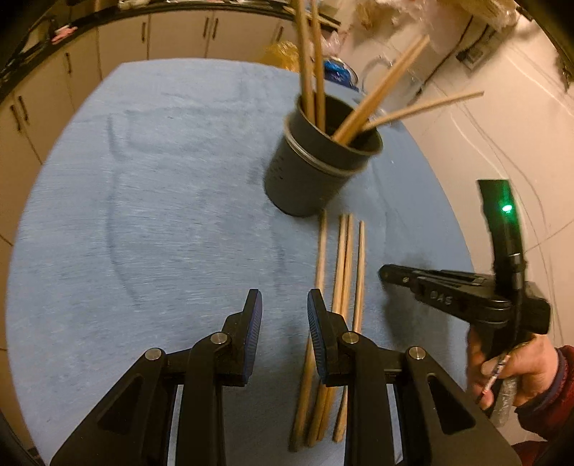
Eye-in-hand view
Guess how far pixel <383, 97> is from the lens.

Roughly 15.2 cm.

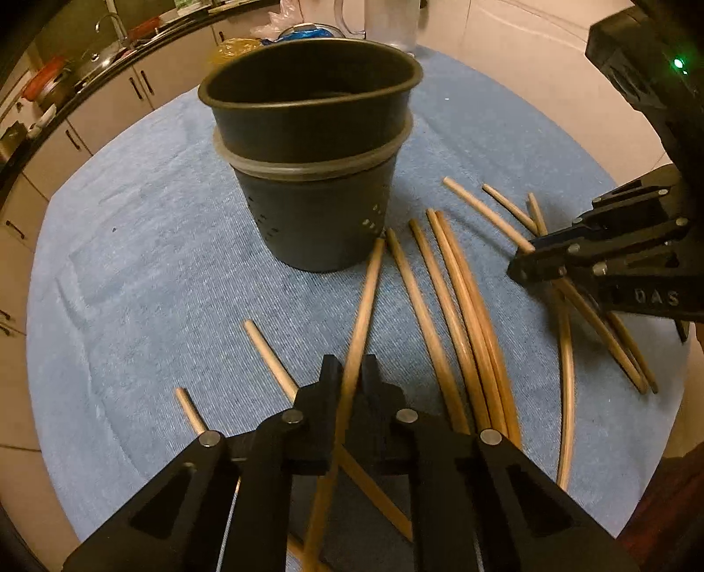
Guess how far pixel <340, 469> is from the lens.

Roughly 10.7 cm.

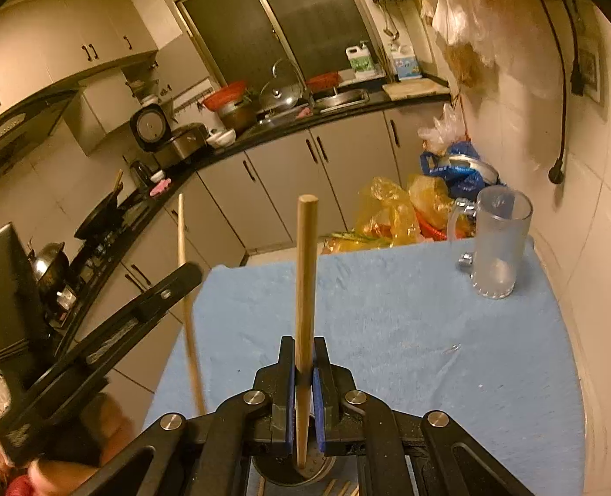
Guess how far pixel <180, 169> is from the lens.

Roughly 141.7 cm.

